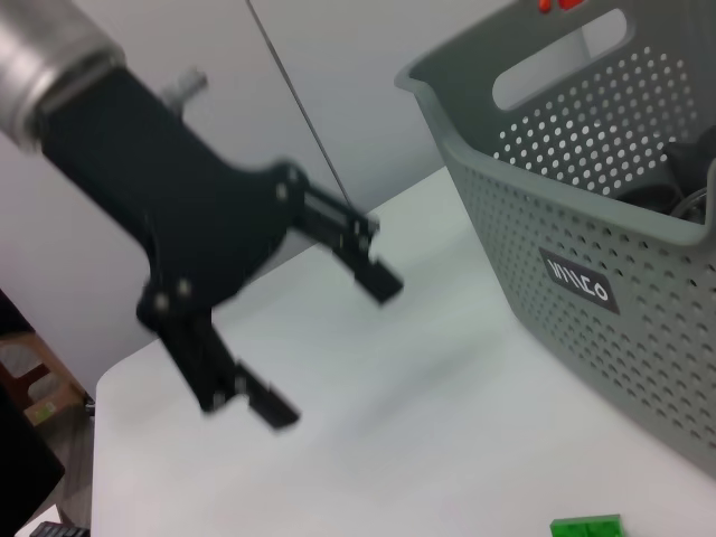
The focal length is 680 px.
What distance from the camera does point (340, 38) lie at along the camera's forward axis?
29.26 inches

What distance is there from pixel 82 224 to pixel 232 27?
0.265 metres

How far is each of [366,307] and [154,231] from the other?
31.8cm

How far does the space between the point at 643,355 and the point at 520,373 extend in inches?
5.54

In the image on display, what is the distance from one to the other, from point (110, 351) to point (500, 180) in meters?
0.613

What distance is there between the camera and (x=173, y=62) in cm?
70.3

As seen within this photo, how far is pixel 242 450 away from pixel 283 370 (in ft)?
0.282

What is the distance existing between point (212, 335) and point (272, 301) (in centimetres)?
37.0

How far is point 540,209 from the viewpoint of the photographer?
12.81 inches

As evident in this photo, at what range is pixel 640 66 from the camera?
0.505 m

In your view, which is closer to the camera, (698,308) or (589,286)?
(698,308)

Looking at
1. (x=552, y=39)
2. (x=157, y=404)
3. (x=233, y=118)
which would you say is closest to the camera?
(x=552, y=39)

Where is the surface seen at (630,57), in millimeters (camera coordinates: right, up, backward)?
(194, 157, -501)

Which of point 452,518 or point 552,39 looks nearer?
point 452,518

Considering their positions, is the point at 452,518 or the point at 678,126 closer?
the point at 452,518

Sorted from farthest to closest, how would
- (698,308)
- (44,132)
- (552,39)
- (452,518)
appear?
(552,39) > (452,518) > (44,132) > (698,308)

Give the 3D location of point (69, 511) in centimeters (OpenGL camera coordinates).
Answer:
(-80.0, -65.0, -185.7)

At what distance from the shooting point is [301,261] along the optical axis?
2.462 ft

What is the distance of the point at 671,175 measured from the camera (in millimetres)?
526

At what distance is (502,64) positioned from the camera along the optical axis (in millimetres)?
475

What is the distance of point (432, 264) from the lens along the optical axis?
61.5 centimetres

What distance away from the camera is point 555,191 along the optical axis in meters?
0.296

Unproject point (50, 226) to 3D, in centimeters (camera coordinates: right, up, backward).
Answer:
(-33.6, 4.9, -73.3)
